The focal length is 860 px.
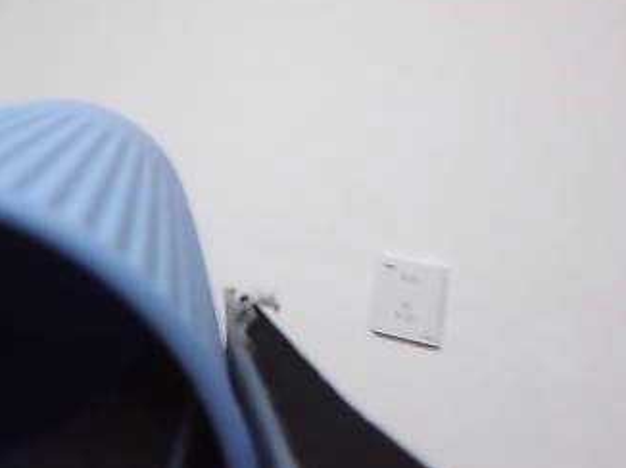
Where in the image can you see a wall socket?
(409, 300)

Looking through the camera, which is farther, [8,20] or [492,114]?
[8,20]

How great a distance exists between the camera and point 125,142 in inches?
6.17

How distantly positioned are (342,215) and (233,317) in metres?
0.902

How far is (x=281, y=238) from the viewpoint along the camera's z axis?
106.2cm

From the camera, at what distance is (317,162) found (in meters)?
1.040

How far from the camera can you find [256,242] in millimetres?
1077

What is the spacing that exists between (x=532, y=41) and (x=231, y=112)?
0.372 m

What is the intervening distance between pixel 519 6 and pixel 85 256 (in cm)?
92.7

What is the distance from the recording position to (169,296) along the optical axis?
90 millimetres

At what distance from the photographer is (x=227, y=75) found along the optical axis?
108.8 cm

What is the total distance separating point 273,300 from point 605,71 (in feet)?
1.487

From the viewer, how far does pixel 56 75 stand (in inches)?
47.14

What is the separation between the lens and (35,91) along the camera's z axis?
1.215 metres

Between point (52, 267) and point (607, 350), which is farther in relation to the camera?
point (607, 350)

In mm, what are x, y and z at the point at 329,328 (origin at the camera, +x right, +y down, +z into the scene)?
(18, 111, 1036)

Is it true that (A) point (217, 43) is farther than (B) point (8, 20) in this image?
No

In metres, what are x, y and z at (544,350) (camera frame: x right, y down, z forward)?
(0.232, 0.116, 0.923)
